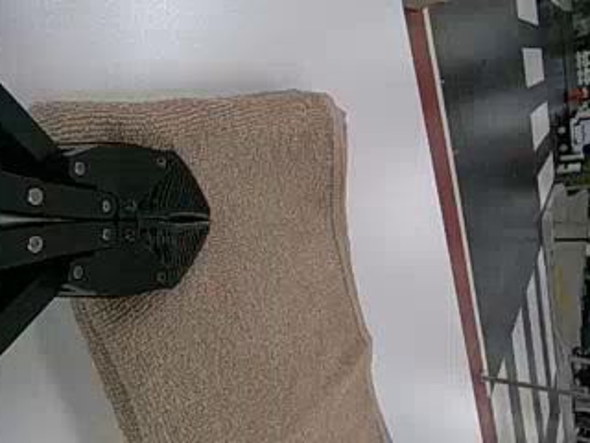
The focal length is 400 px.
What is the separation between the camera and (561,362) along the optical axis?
5.21m

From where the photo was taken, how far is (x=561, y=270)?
17.972 ft

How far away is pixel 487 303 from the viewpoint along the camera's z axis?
119.15 inches

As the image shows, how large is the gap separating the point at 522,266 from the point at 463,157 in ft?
5.98

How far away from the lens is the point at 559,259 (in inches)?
214.27

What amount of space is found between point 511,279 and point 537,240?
1.26 m

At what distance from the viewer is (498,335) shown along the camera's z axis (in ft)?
10.50

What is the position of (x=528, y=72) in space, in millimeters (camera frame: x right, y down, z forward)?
(2807, -1795, 4528)

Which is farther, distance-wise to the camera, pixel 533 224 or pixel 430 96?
pixel 533 224

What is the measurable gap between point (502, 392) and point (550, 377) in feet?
6.56

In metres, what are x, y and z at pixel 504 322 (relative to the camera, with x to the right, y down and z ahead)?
(1.830, 0.882, 3.327)

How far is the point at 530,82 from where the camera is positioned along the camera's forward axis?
4.57m

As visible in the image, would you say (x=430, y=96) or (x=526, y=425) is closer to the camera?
(x=430, y=96)

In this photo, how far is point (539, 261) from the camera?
443.6 centimetres

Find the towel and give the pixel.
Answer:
[257, 250]

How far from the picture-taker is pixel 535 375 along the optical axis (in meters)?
4.04

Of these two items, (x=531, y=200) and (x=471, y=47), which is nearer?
(x=471, y=47)

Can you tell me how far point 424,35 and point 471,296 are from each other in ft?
5.87
